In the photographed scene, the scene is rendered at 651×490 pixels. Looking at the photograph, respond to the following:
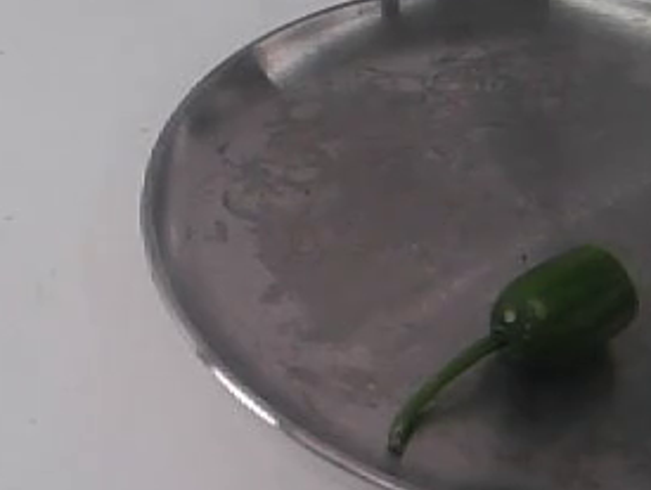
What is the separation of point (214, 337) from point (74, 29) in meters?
0.194

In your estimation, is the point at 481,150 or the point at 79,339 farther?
the point at 481,150

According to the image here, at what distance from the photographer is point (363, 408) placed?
304mm

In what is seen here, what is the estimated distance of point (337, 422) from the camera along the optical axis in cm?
30.0

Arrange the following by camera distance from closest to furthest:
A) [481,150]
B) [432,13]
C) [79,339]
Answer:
[79,339] → [481,150] → [432,13]

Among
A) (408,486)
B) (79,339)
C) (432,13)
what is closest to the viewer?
(408,486)

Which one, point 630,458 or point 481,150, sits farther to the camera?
point 481,150

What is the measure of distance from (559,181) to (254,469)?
152mm

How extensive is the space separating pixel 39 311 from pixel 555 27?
23.0cm

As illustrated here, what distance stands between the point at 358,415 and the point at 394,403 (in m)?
0.010

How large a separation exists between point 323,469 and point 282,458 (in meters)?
0.011

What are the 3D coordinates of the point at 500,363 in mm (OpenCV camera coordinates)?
(47, 32, 319)

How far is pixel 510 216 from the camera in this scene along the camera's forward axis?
14.45 inches

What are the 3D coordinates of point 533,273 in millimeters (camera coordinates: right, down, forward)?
(56, 8, 322)

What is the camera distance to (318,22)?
0.445 meters

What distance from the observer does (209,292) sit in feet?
1.105

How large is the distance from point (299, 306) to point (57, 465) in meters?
0.084

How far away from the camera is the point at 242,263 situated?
13.67 inches

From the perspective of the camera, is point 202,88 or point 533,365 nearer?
point 533,365

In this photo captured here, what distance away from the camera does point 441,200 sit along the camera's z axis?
1.226ft

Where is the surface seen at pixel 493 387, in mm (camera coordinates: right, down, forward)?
(44, 38, 311)

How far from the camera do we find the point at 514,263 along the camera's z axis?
35.0 cm

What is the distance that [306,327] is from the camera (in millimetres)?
327
